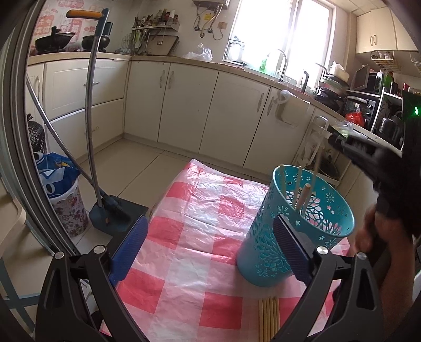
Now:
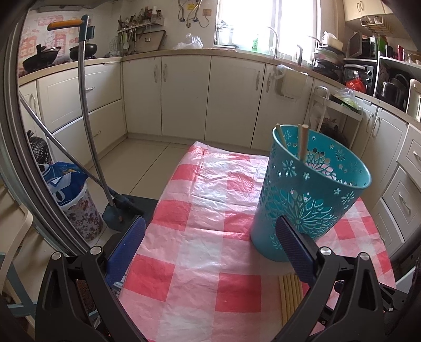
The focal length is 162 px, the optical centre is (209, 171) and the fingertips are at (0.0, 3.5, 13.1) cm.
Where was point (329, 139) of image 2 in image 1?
[322, 181]
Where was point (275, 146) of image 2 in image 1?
[273, 189]
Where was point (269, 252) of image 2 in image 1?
[253, 278]
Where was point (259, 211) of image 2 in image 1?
[248, 241]
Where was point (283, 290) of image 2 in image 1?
[262, 312]
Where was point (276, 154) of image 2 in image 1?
[274, 197]
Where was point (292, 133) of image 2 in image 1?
[289, 173]
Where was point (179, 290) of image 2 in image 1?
[166, 304]
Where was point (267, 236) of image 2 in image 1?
[253, 264]
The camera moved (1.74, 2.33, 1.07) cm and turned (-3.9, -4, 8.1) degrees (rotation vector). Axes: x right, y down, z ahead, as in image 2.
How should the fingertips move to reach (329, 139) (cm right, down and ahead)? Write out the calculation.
Match in image 1: (322, 181)
Lens distortion: too large to triangulate
Depth ≈ 19.1 cm
Right of the camera ≈ 17.9 cm
Down from the camera ≈ -4.7 cm
From the fingertips = (right, down, depth) - fingertips = (17.9, -4.7, 19.1) - (0.0, 3.5, 13.1) = (17.9, -8.2, 6.0) cm
Between the fingers? no
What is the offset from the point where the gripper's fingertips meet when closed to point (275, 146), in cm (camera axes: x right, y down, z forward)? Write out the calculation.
Match in image 1: (273, 189)
Lens distortion: too large to triangulate
Depth ≈ 15.0 cm
Right of the camera ≈ 6.5 cm
Down from the camera ≈ -2.4 cm
From the fingertips = (right, down, depth) - fingertips = (6.5, -2.4, 15.0) - (0.0, 3.5, 13.1) = (6.5, -5.9, 1.9) cm
Between the fingers? no
